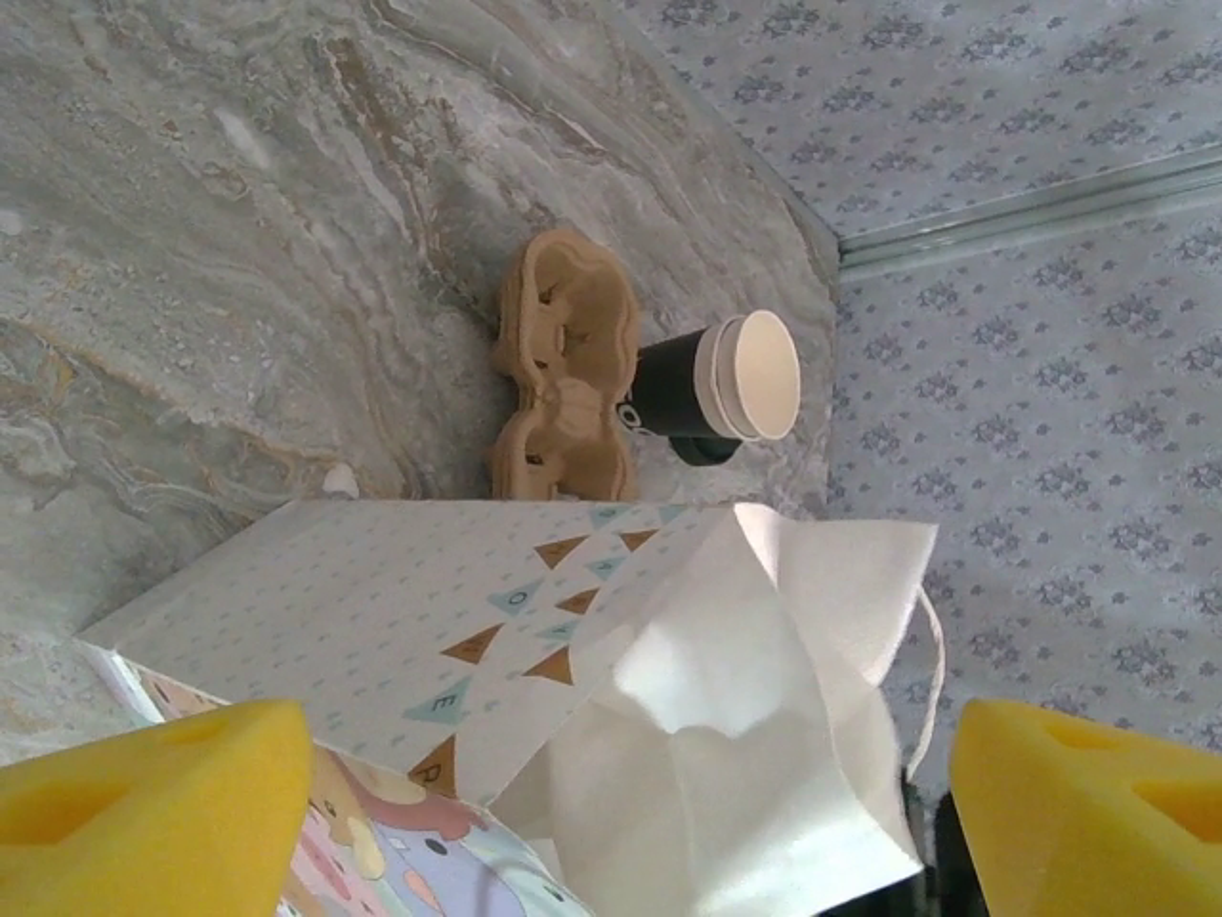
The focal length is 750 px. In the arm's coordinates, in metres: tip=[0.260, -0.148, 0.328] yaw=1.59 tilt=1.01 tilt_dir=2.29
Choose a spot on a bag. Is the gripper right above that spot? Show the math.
Bag: pixel (642, 679)
Where the gripper would land: (19, 618)
Offset right in the image ≈ 0.055 m
Offset up in the image ≈ -0.003 m
Image right, in the arm's axes = (cos(yaw), sin(yaw)) = (cos(1.59), sin(1.59)) = (-0.019, 1.000)
Image up, in the arm's axes = (-sin(yaw), cos(yaw)) = (-1.000, -0.019)
Move = offset right * image right + offset up * image up = 0.055 * (-0.019, 1.000) + (-0.003) * (-1.000, -0.019) = (0.002, 0.055) m
Target = tip + move = (0.260, -0.148) + (0.002, 0.055) = (0.262, -0.093) m
Length of the move = sqrt(0.002^2 + 0.055^2) = 0.055 m
Lined up (within 0.02 m)? 0.055 >= 0.02, so no
